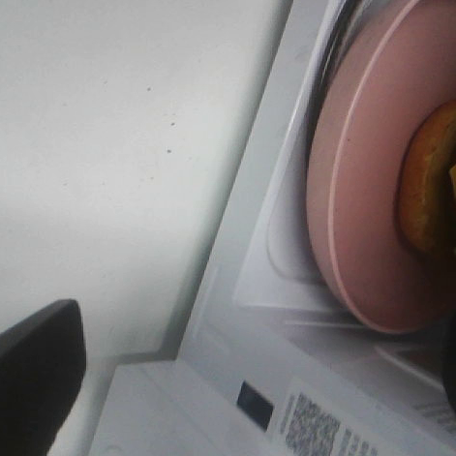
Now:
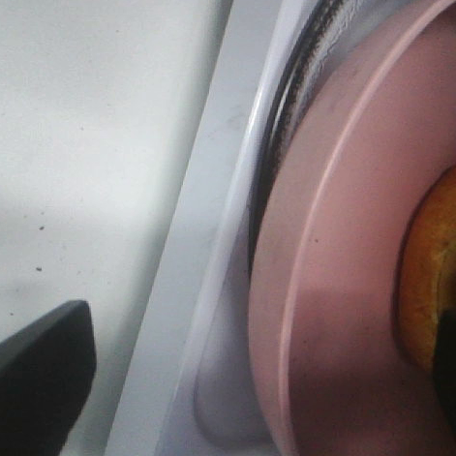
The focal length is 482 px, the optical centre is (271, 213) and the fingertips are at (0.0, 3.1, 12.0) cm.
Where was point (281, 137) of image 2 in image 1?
[329, 67]
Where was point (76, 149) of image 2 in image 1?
[192, 73]
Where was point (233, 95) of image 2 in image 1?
[300, 39]
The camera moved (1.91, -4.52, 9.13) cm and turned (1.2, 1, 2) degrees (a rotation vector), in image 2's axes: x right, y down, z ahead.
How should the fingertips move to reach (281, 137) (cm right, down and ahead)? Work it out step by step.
Match in image 1: (329, 67)
Lens distortion: small
Without the rotation = (329, 67) rotated by (-1.2, -1, -2) degrees = (315, 76)
Shift in y = 76 - 137 = -61 px
Pixels from centre = 76 - 213 = -137 px
Depth = (focal length · move down - pixels from centre · move ahead) / shift = (482 · (-4.52) - (-137) · 9.13) / (-61) = (-2178.64 - (-1250.81)) / (-61) = -927.83 / (-61) = 15.2 cm
Right of the camera = (x - centre x) · depth / focal length = (281 - 271) · 15.2 / 482 = 0.3 cm
Down from the camera = (y - centre y) · depth / focal length = (137 - 213) · 15.2 / 482 = -2.4 cm
Offset = (right, down, depth) - fingertips = (0.3, -2.4, 15.2) - (0.0, 3.1, 12.0) = (0.3, -5.5, 3.2) cm
Would the fingertips close on that exact spot? no
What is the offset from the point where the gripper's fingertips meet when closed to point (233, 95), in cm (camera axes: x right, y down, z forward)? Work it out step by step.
Match in image 1: (300, 39)
Lens distortion: small
Without the rotation = (300, 39) rotated by (-1.2, -1, -2) degrees = (286, 50)
Shift in x = 286 - 233 = 53 px
Pixels from centre = 286 - 271 = 15 px
Depth = (focal length · move right - pixels from centre · move ahead) / shift = (482 · 1.91 - 15 · 9.13) / 53 = (920.62 - 136.95) / 53 = 783.67 / 53 = 14.8 cm
Right of the camera = (x - centre x) · depth / focal length = (233 - 271) · 14.8 / 482 = -1.2 cm
Down from the camera = (y - centre y) · depth / focal length = (95 - 213) · 14.8 / 482 = -3.6 cm
Offset = (right, down, depth) - fingertips = (-1.2, -3.6, 14.8) - (0.0, 3.1, 12.0) = (-1.2, -6.7, 2.8) cm
Would the fingertips close on that exact spot? no
